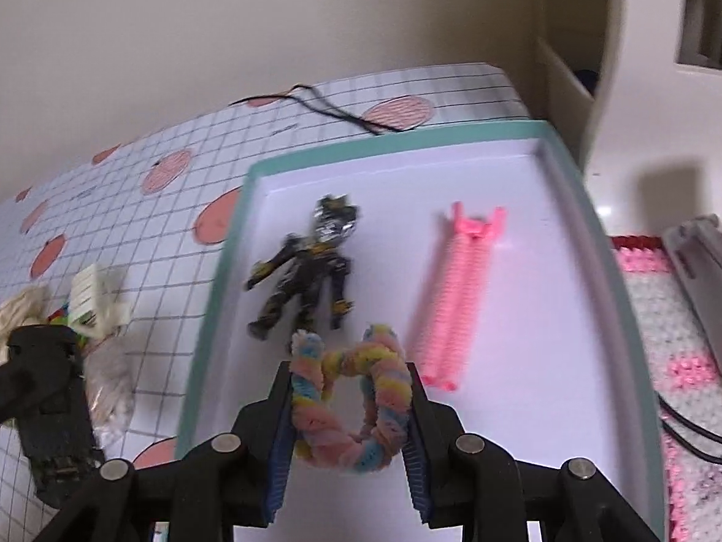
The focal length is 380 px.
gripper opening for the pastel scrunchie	3cm
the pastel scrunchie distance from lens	11cm
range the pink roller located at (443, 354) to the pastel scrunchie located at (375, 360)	7cm
